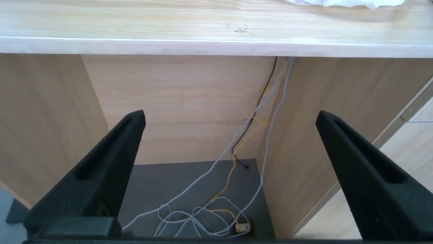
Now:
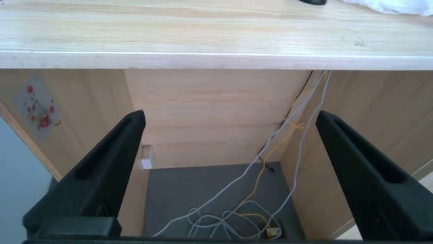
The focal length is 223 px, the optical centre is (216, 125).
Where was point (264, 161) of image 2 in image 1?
[237, 158]
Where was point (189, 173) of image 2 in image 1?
[163, 169]
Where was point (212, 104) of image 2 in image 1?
[176, 100]
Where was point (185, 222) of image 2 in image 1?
[154, 217]
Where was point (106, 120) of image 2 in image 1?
[55, 113]
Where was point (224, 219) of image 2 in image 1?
[194, 215]
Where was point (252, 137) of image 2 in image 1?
[222, 133]
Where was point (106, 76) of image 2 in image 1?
[55, 71]
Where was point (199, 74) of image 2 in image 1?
[158, 70]
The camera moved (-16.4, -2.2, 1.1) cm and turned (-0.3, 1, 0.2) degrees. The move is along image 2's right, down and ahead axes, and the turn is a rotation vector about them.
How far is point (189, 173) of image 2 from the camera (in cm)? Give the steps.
Same point in image 1: (163, 169)
Lens distortion: small
Corrected for the turn = (163, 169) rotated by (0.3, -1, -0.2) degrees = (159, 168)
Parallax in x = 159 − 189 = -30 px
Pixels from centre = 159 − 216 = -57 px
Depth = (focal length × move right − pixels from centre × move ahead) / parallax = (223 × (-16.4) − (-57) × 1.1) / (-30) = (-3657.2 − (-62.7)) / (-30) = -3594.5 / (-30) = 119.8 cm
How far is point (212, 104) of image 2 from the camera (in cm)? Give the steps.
Same point in image 1: (176, 100)
Lens distortion: small
Corrected for the turn = (176, 100) rotated by (0.3, -1, -0.2) degrees = (172, 99)
Parallax in x = 172 − 212 = -40 px
Pixels from centre = 172 − 216 = -44 px
Depth = (focal length × move right − pixels from centre × move ahead) / parallax = (223 × (-16.4) − (-44) × 1.1) / (-40) = (-3657.2 − (-48.4)) / (-40) = -3608.8 / (-40) = 90.2 cm
